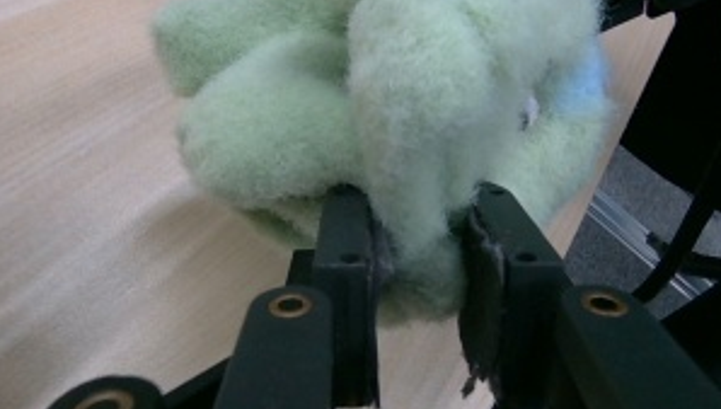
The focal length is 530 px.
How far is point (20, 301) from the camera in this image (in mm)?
127

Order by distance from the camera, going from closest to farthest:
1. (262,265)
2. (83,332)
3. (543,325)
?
(543,325)
(83,332)
(262,265)

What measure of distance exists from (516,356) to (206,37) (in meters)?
0.084

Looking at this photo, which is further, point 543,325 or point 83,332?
point 83,332

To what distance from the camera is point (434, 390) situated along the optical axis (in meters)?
0.157

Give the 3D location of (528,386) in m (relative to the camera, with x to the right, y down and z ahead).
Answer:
(0.022, 0.023, 0.068)

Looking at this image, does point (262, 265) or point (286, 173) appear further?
point (262, 265)

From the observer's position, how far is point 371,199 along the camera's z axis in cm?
8.9

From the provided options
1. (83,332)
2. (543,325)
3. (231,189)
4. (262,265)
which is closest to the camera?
(543,325)

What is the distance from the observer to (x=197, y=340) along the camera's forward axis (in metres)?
0.139

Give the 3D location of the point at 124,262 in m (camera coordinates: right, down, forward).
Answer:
(-0.062, 0.015, 0.141)

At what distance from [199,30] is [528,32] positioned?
0.212ft

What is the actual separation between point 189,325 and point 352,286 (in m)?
0.084

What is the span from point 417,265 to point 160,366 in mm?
79

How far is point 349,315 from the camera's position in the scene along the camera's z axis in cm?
7.2

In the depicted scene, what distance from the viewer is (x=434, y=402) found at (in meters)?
0.155

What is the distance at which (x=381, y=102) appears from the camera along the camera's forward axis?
0.250ft

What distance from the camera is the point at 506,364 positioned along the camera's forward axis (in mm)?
70

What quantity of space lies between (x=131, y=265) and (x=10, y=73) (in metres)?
0.069

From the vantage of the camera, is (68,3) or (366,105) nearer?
(366,105)

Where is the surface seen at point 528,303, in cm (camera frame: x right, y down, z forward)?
(2.2, 1.3, 6.9)

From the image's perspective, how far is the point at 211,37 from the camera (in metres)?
0.106

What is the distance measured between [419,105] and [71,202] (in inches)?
4.37
